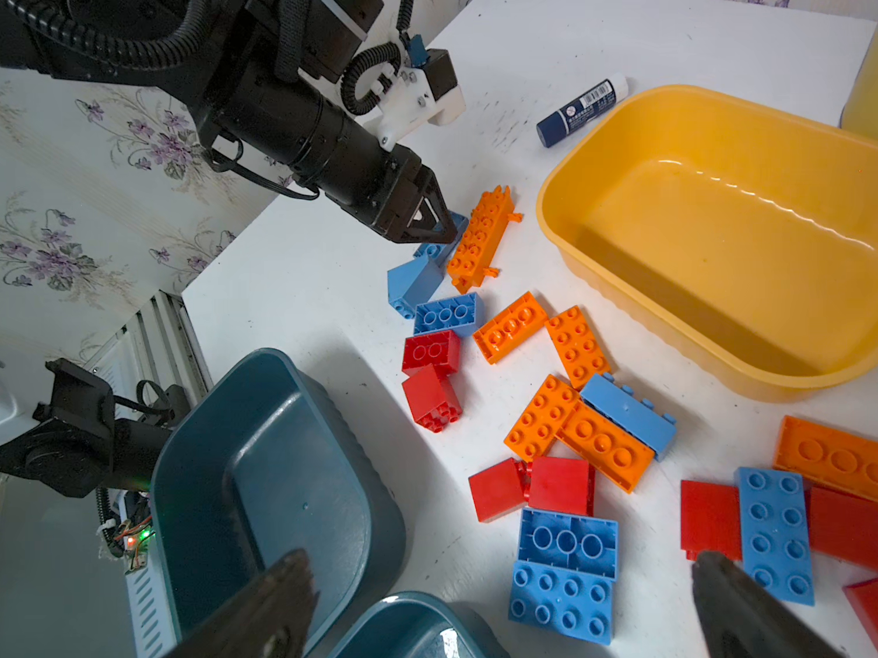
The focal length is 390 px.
To slide the orange brick at (617, 455) until it touches the blue brick at (773, 503), which way, left or right, must the orange brick at (617, 455) be pushed as seen in the image?
=> right
To put the blue brick at (773, 503) at the image centre by sliding the object itself, should it move right or left?
=> left
In the camera view, which side of the orange brick at (617, 455), left or right, faces away from the gripper?
=> right
Would someone who claims the yellow tub at (773, 236) lies left of the image centre be mistaken?
=> yes
